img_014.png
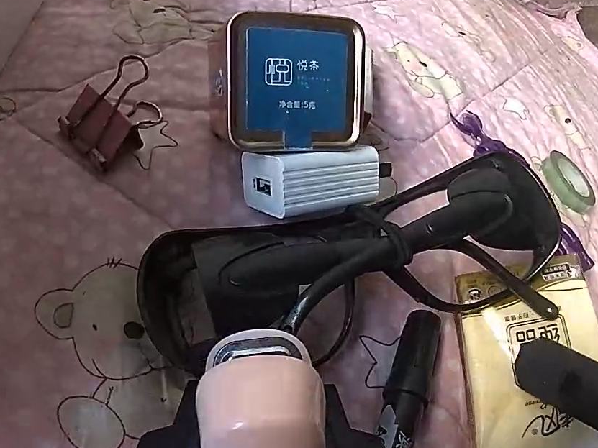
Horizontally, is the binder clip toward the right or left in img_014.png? left
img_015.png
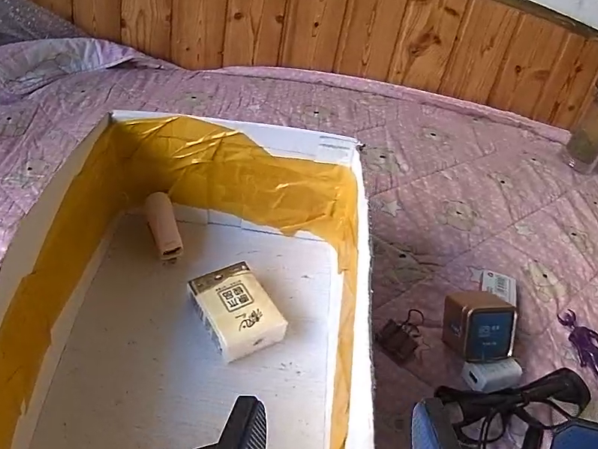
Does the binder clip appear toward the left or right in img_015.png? right
